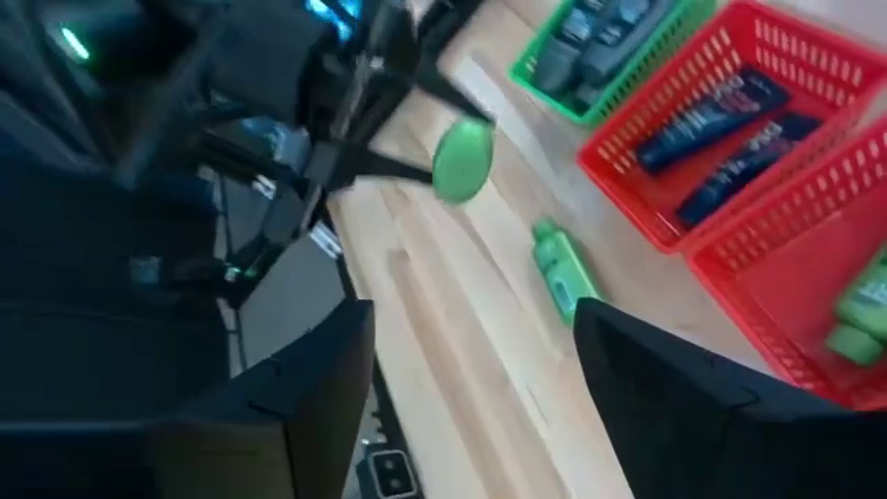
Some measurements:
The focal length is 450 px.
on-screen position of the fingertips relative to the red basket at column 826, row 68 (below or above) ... below
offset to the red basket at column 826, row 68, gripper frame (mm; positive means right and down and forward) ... [+227, -62, +202]
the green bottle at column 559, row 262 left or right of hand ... right
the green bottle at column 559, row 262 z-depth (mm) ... 374
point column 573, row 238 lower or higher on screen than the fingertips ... higher
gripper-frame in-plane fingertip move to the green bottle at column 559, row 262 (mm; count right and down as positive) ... [+87, +87]
